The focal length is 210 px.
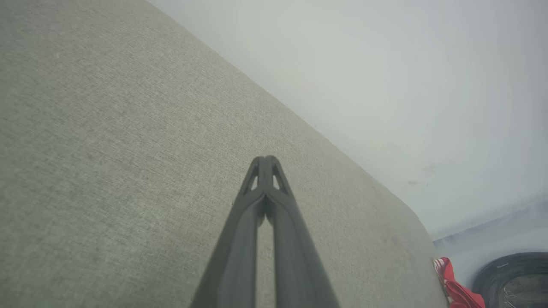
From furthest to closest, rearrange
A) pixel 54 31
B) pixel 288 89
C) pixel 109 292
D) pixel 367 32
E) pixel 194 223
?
pixel 288 89 > pixel 367 32 > pixel 54 31 > pixel 194 223 > pixel 109 292

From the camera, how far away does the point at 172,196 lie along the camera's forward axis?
17.4 centimetres

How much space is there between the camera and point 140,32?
0.916 ft

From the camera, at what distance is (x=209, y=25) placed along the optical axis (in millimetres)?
530

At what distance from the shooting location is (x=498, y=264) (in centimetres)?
81.1

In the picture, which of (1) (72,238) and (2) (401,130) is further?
(2) (401,130)

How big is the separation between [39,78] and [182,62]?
0.164 meters

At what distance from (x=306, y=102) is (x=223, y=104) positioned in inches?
15.35

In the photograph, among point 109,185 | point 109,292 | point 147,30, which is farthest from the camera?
point 147,30

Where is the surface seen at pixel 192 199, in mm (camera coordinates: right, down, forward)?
(-70, 48, 183)

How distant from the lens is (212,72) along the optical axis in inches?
13.24

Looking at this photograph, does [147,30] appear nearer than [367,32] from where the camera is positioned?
Yes

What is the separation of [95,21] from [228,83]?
18.1cm

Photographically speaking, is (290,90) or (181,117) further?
(290,90)

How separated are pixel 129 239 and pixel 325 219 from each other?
0.227m

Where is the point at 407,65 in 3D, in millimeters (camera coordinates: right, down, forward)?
(359, -213, 553)

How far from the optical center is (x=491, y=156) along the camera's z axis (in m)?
0.701

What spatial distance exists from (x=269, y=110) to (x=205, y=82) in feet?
0.418

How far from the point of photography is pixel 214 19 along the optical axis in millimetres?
521

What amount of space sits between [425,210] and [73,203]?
1139 mm

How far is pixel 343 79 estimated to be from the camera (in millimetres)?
589

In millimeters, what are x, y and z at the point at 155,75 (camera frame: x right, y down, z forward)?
(-136, -81, 244)

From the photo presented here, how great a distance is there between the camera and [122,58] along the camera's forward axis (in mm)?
227
